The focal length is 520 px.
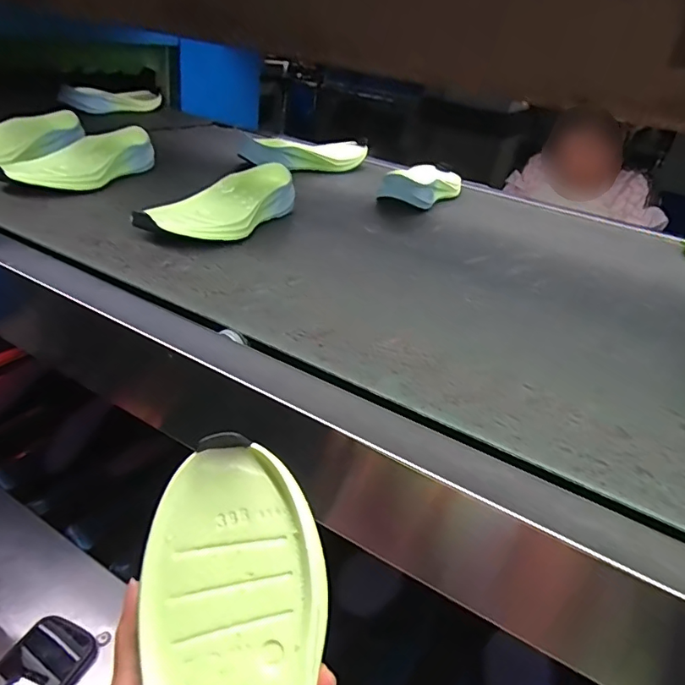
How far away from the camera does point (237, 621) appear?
0.934 feet

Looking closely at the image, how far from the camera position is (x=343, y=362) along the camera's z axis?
422 mm

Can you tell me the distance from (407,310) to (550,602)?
42.0cm

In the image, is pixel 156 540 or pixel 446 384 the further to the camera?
pixel 446 384

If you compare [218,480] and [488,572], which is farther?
[488,572]

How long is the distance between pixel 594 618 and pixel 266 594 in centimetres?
52.1

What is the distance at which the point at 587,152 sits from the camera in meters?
1.31

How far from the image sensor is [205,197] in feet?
2.16

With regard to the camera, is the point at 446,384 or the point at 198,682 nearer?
the point at 198,682

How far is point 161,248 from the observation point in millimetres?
578

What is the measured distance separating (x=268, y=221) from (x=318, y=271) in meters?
0.17

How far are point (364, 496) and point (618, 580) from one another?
32.0 cm

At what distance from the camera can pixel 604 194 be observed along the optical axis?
137.6 centimetres

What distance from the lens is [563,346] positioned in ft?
1.68

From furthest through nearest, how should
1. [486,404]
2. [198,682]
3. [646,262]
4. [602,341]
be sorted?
[646,262] > [602,341] > [486,404] > [198,682]

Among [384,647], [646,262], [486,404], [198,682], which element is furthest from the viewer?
[646,262]

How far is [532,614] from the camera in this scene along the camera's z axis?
640 mm

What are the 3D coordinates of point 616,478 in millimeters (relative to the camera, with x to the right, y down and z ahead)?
(181, 90, 343)

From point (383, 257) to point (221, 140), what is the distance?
63.5 cm

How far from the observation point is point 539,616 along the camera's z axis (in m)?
0.64

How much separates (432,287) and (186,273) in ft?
0.85

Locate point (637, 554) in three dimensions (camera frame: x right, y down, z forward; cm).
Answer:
(16.2, 11.7, 28.6)

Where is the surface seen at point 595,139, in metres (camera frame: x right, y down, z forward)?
(0.633, -0.506, 1.298)
